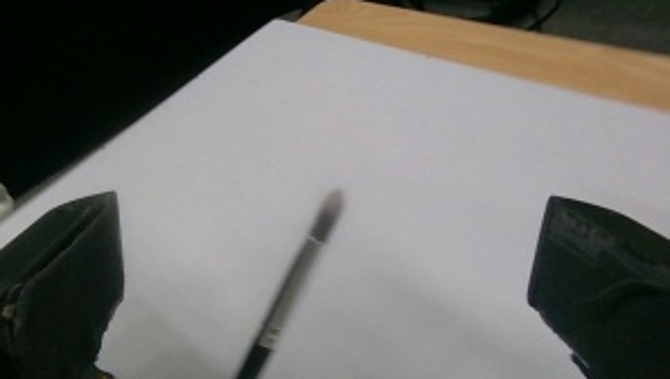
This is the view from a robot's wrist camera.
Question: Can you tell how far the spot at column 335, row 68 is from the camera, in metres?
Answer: Looks like 0.475 metres.

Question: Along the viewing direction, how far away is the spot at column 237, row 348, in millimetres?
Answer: 290 millimetres from the camera.

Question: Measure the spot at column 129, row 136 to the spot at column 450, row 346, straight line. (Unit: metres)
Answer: Somewhere around 0.343 metres.

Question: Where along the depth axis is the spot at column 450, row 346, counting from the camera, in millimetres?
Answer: Its depth is about 276 millimetres.

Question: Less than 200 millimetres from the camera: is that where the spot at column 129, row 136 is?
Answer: No.

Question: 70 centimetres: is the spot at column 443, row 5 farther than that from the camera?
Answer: Yes.

